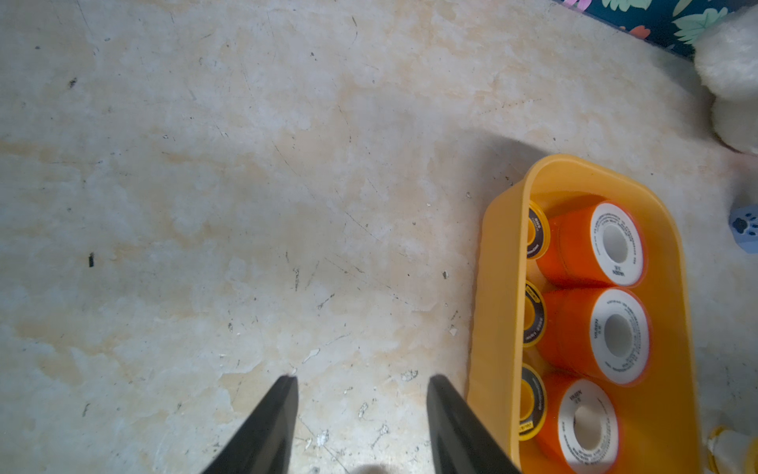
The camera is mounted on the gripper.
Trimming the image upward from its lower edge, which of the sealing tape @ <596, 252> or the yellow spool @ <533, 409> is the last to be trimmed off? the sealing tape
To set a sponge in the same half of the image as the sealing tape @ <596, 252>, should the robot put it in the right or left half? right
